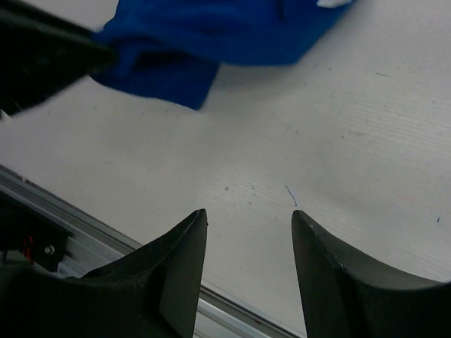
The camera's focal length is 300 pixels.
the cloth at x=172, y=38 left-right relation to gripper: left
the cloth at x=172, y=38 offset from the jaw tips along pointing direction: 15.9 centimetres
